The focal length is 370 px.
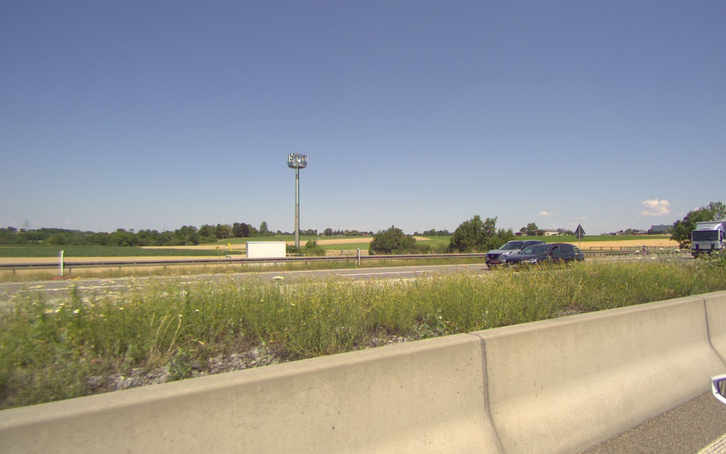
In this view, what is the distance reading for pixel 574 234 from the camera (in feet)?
130

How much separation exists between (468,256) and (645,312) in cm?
2796

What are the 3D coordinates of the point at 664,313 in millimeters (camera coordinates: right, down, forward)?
(3040, 837, 3738)

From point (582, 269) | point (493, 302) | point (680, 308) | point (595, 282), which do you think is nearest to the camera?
point (493, 302)

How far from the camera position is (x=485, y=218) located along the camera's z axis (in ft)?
196

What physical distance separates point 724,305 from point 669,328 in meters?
1.53

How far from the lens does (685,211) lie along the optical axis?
62873 millimetres

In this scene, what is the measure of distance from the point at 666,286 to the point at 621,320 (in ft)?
9.76

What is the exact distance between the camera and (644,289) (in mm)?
5000

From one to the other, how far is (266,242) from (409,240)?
50.9m

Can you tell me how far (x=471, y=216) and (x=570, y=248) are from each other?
189ft

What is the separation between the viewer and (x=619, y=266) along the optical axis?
19.7 ft

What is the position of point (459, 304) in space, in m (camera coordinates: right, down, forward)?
(0.94, 0.72, 3.63)

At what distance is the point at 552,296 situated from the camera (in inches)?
186

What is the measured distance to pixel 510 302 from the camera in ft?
11.8

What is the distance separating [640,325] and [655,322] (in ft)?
0.99

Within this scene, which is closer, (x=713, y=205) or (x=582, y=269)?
(x=582, y=269)

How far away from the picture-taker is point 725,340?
4.33m

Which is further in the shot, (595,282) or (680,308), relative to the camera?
(595,282)

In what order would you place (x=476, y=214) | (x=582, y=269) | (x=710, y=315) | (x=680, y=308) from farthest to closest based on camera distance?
1. (x=476, y=214)
2. (x=582, y=269)
3. (x=710, y=315)
4. (x=680, y=308)

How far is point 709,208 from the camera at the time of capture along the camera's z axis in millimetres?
62795

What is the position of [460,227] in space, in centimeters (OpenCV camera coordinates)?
(1578, 7, 6076)
